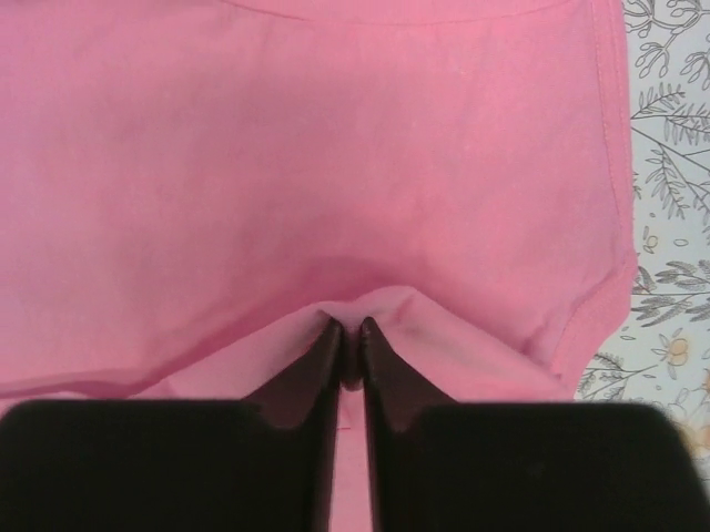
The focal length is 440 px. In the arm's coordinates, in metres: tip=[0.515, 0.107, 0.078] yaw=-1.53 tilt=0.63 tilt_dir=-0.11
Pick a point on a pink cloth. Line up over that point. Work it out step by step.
Pink cloth: at (230, 174)
Going straight down, the gripper lands at: (339, 283)
Gap right in the image ≈ -0.047 m
Gap up in the image ≈ 0.049 m
Image right, in the arm's axes = (cos(yaw), sin(yaw)) = (cos(-1.53), sin(-1.53)) = (0.041, -0.999)
Image up, in the arm's axes = (-sin(yaw), cos(yaw)) = (0.999, 0.041)
Move = gap right × image right + gap up × image up = -0.047 × (0.041, -0.999) + 0.049 × (0.999, 0.041) = (0.047, 0.049) m
Goal = tip + move = (0.515, 0.107) + (0.047, 0.049) = (0.562, 0.156) m
Distance to move = √(0.047² + 0.049²) = 0.068 m
Lined up before the move (within 0.02 m)? 0.068 ≥ 0.02, so no
